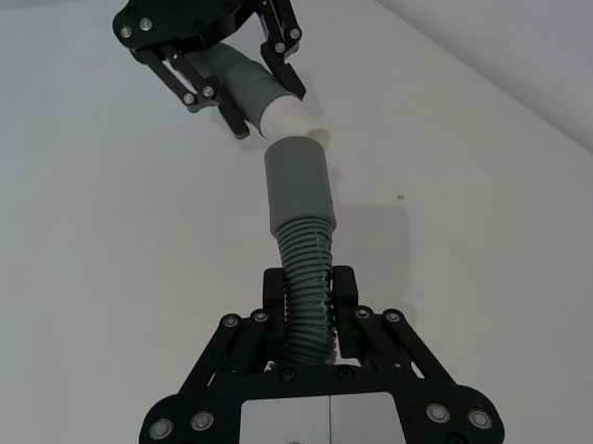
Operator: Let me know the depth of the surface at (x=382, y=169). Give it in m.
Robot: 0.317
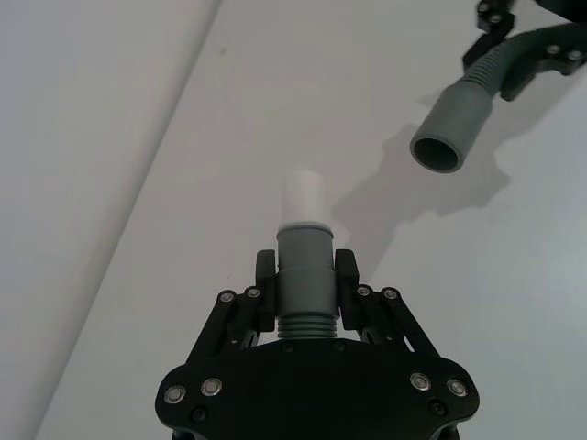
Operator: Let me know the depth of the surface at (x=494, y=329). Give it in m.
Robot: 0.225
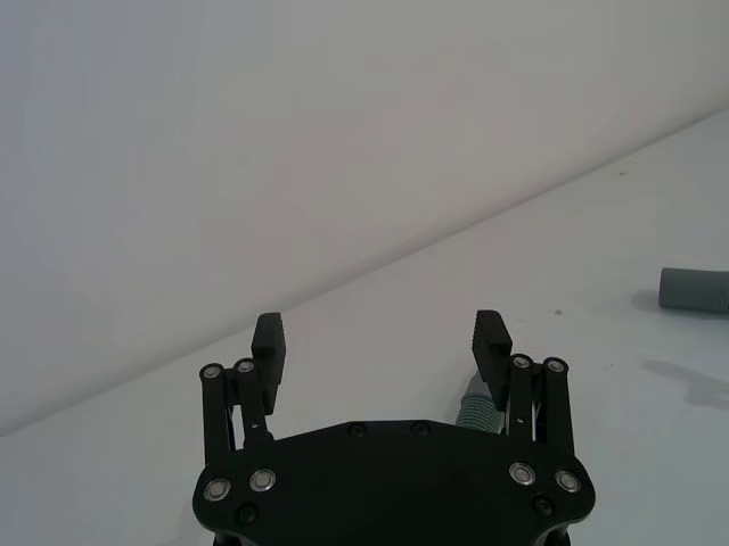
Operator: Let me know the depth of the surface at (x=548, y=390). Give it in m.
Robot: 0.126
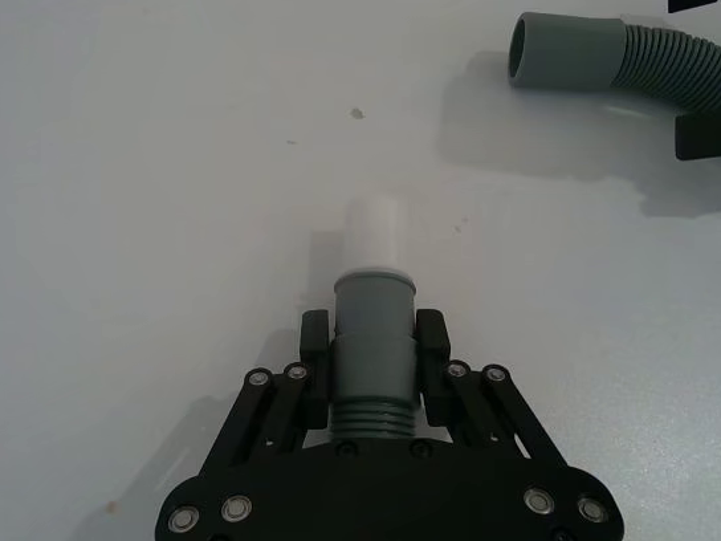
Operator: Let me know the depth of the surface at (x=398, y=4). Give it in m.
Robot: 0.235
